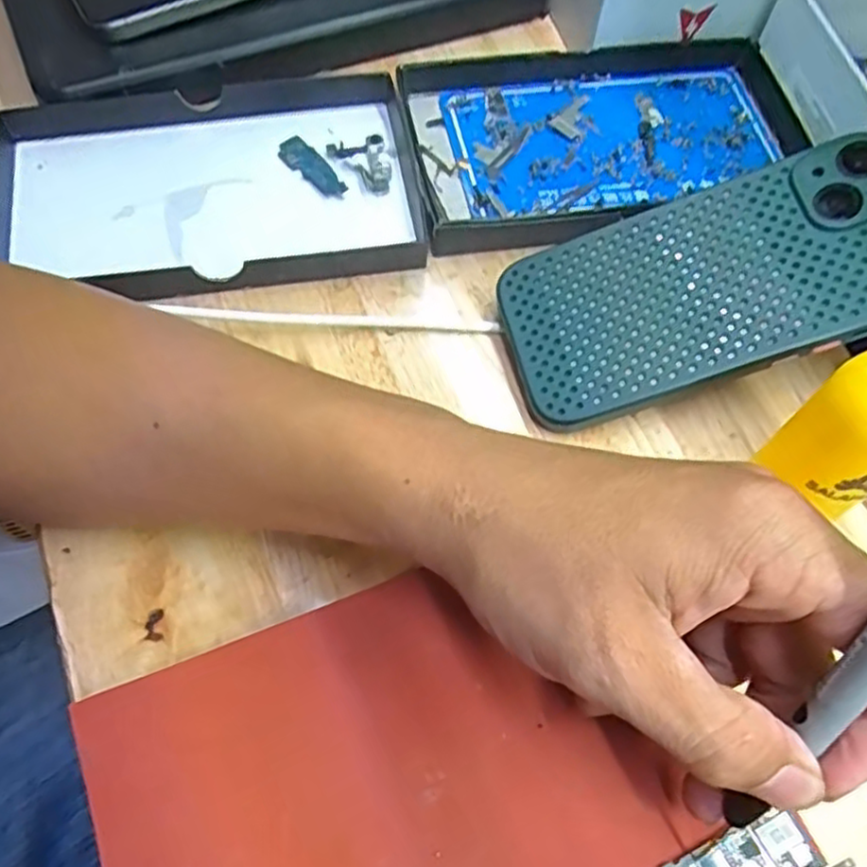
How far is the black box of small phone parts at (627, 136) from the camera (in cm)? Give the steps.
Edge pixels: (417, 167), (803, 128)
Actual size ≈ 17.4 cm
Size in pixels = √((803 − 417)² + (167 − 128)²) = 388 px
Focal length ≈ 700 px
Depth = focal length × actual size / size in pixels = 700 × 17.4 / 388 = 31.4 cm
